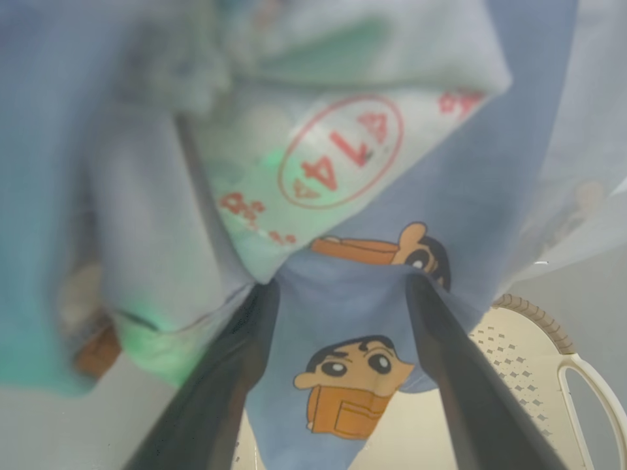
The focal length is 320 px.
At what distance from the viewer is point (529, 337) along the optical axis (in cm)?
23.4

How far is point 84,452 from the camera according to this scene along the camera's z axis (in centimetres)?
28.7

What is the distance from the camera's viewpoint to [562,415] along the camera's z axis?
0.714 ft

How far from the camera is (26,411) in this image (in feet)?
0.96

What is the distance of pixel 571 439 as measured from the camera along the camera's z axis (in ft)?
0.70

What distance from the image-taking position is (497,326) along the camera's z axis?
0.820 feet
